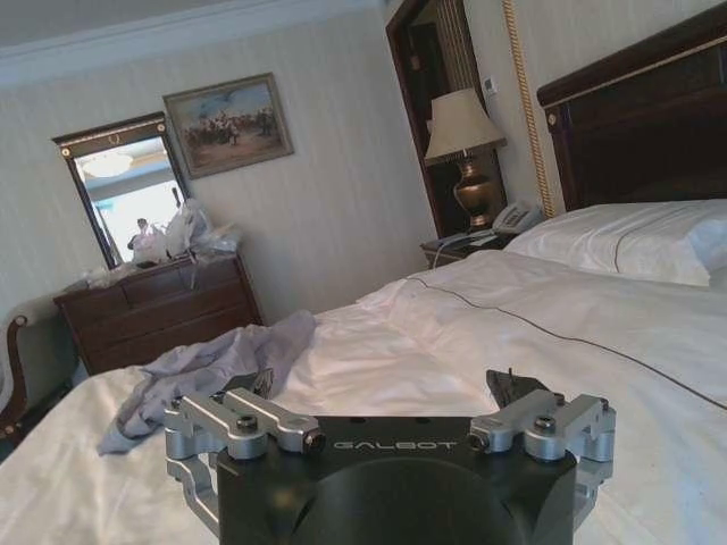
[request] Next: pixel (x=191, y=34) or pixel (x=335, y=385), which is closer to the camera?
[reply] Pixel (x=335, y=385)
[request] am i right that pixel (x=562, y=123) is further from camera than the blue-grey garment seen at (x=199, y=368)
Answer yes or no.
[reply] Yes
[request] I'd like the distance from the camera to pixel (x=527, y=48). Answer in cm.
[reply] 198 centimeters
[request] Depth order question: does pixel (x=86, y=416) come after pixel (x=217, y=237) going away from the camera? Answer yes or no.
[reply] No
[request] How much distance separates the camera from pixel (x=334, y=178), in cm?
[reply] 352 centimeters
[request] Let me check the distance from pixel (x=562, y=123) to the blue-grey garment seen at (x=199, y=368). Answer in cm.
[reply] 168 centimeters
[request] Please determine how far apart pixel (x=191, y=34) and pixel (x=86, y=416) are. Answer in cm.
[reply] 292 centimeters
